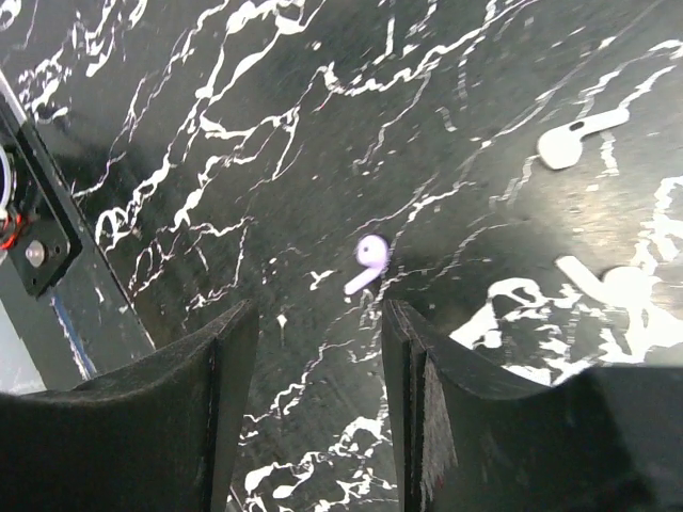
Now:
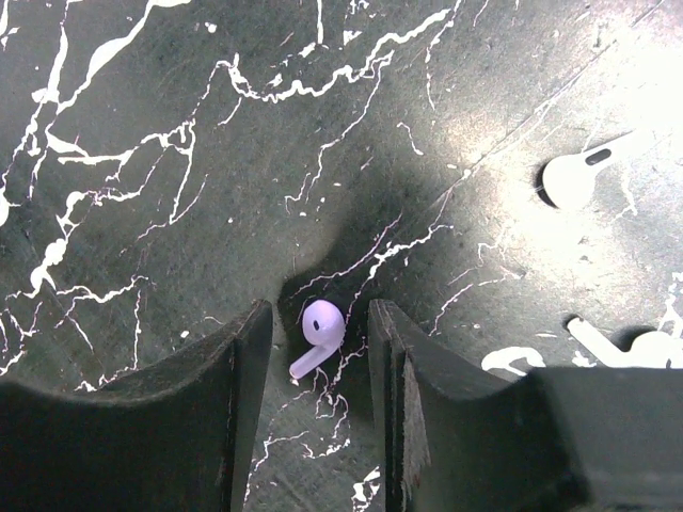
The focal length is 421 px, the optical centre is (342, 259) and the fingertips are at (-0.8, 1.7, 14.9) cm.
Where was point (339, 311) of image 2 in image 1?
[384, 243]
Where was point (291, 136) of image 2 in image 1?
[363, 118]
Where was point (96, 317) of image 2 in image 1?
[214, 246]
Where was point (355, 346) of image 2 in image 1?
[394, 273]
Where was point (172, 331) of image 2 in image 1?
[264, 258]
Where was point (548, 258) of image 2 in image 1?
[544, 208]
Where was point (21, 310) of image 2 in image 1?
[165, 240]
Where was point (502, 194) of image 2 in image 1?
[511, 159]
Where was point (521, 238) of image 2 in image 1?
[524, 192]
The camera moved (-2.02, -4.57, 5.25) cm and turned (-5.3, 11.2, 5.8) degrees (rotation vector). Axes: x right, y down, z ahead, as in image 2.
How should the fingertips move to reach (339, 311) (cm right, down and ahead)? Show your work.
Match in image 1: (384, 243)
Lens distortion: small
With the camera's turn undone = (384, 243) rotated by (5.3, -11.2, -5.8) degrees = (298, 204)
Parallax in y = 204 − 311 = -107 px
Pixels from centre = 204 − 259 = -55 px
Depth = (focal length × move down − pixels from centre × move ahead) / parallax = (421 × (-4.57) − (-55) × 5.25) / (-107) = (-1923.97 − (-288.75)) / (-107) = -1635.22 / (-107) = 15.3 cm
Right of the camera = (x − centre x) × depth / focal length = (339 − 342) × 15.3 / 421 = -0.1 cm
Down from the camera = (y − centre y) × depth / focal length = (311 − 259) × 15.3 / 421 = 1.9 cm
Offset = (right, down, depth) − fingertips = (-0.1, 1.9, 15.3) − (-0.8, 1.7, 14.9) = (0.7, 0.2, 0.4) cm
Is that point where the fingertips would close? yes
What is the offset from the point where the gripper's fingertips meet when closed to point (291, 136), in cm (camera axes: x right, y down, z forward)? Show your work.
Match in image 1: (363, 118)
Lens distortion: small
With the camera's turn undone = (363, 118) rotated by (5.3, -11.2, -5.8) degrees = (262, 74)
Parallax in y = 74 − 136 = -62 px
Pixels from centre = 74 − 259 = -185 px
Depth = (focal length × move down − pixels from centre × move ahead) / parallax = (421 × (-4.57) − (-185) × 5.25) / (-62) = (-1923.97 − (-971.25)) / (-62) = -952.72 / (-62) = 15.4 cm
Right of the camera = (x − centre x) × depth / focal length = (291 − 342) × 15.4 / 421 = -1.9 cm
Down from the camera = (y − centre y) × depth / focal length = (136 − 259) × 15.4 / 421 = -4.5 cm
Offset = (right, down, depth) − fingertips = (-1.9, -4.5, 15.4) − (-0.8, 1.7, 14.9) = (-1.1, -6.2, 0.5) cm
Is that point where the fingertips would close? no
